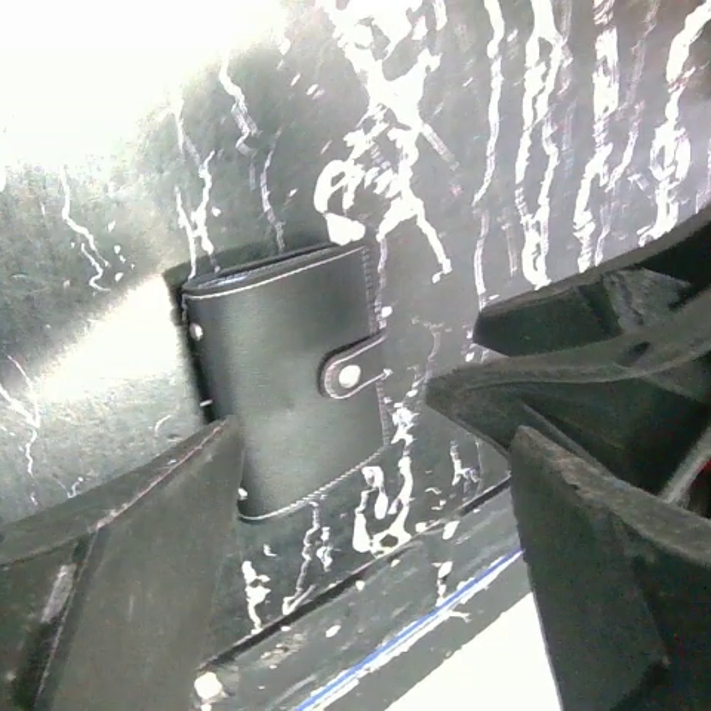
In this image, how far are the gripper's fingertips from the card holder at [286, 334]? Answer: 8.5 cm.
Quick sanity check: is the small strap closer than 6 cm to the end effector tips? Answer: No.
